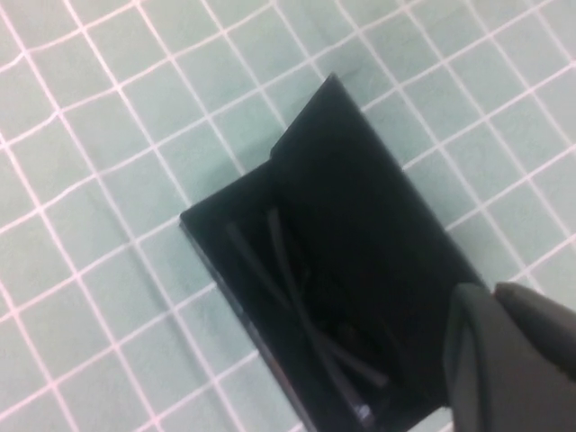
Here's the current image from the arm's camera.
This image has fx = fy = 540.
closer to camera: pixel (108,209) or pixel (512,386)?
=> pixel (512,386)
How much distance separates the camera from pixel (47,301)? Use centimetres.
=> 34.6
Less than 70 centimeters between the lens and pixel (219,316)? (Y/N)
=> Y
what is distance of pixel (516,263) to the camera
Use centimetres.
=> 37.2
